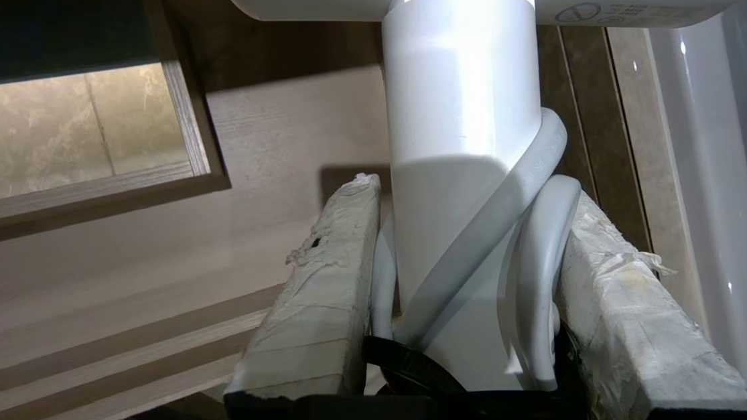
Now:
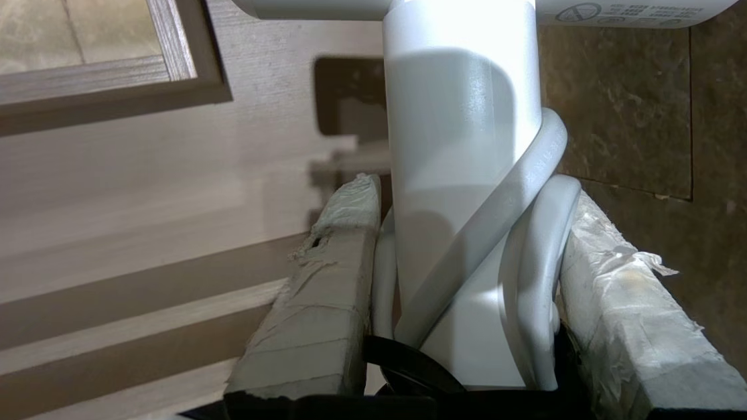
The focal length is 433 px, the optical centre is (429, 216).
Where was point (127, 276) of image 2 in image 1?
[151, 323]
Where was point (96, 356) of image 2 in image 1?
[137, 367]
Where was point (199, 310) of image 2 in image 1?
[209, 332]
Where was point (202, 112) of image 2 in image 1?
[209, 197]
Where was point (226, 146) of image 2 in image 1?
[227, 220]
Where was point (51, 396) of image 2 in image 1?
[111, 388]
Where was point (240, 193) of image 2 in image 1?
[236, 254]
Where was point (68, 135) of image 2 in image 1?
[113, 220]
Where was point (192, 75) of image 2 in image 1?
[208, 171]
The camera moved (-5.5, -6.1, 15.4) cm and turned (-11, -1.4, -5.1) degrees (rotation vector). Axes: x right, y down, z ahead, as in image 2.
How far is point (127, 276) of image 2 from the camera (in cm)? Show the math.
Match in image 1: (151, 323)
Lens distortion: small
Without the rotation = (151, 323) rotated by (11, 1.4, 5.1) degrees = (167, 213)
Disparity in y = 213 − 276 = -63 px
Pixels from centre = 213 − 216 = -3 px
Depth = (focal length × move down − pixels from centre × move ahead) / disparity = (433 × (-6.1) − (-3) × 15.4) / (-63) = (-2641.3 − (-46.2)) / (-63) = -2595.1 / (-63) = 41.2 cm
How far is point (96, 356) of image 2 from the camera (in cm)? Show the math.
Match in image 1: (137, 367)
Lens distortion: small
Without the rotation = (137, 367) rotated by (11, 1.4, 5.1) degrees = (156, 253)
Disparity in y = 253 − 356 = -103 px
Pixels from centre = 253 − 216 = 37 px
Depth = (focal length × move down − pixels from centre × move ahead) / disparity = (433 × (-6.1) − 37 × 15.4) / (-103) = (-2641.3 − 569.8) / (-103) = -3211.1 / (-103) = 31.2 cm
